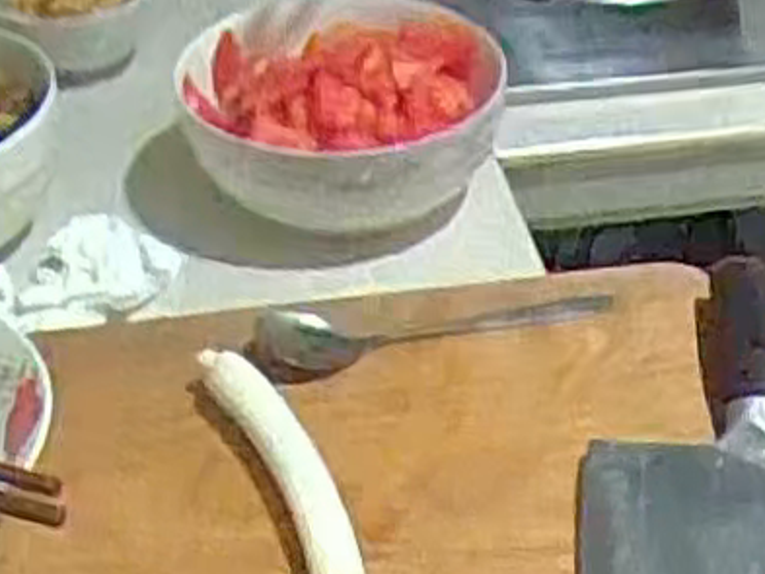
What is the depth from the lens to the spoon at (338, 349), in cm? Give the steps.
Edge pixels: (254, 325), (608, 309)
Real span across the line of sight ≈ 16.6 cm
Span in pixels = sqrt((608 - 254)^2 + (325 - 309)^2) = 354 px
Focal length ≈ 1370 px
Distance = focal length * real span / span in pixels = 1370 * 16.6 / 354 = 64.2 cm
